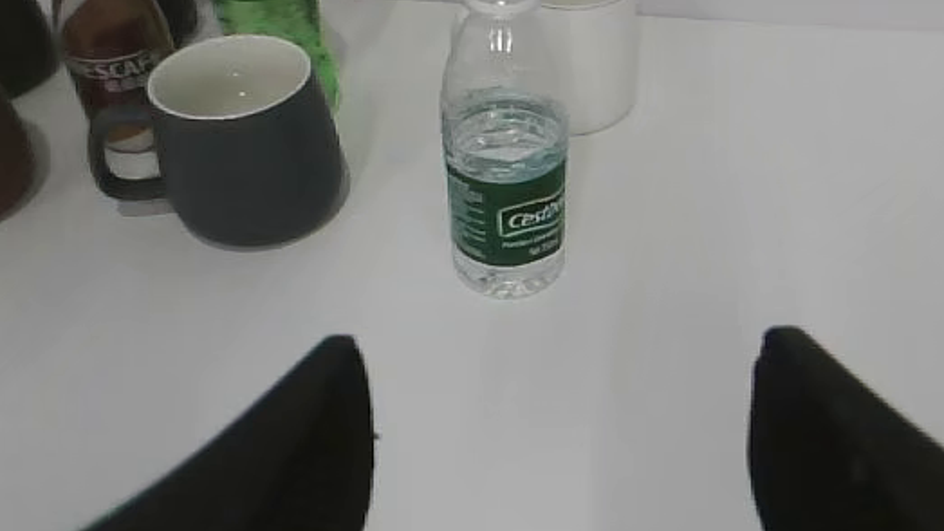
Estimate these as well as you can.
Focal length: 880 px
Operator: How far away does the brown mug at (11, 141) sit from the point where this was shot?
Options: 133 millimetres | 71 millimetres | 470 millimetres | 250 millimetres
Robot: 470 millimetres
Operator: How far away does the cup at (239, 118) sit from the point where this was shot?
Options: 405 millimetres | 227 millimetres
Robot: 405 millimetres
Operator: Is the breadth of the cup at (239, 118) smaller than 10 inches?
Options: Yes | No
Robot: Yes
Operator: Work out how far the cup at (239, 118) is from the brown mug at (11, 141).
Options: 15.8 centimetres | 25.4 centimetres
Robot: 15.8 centimetres
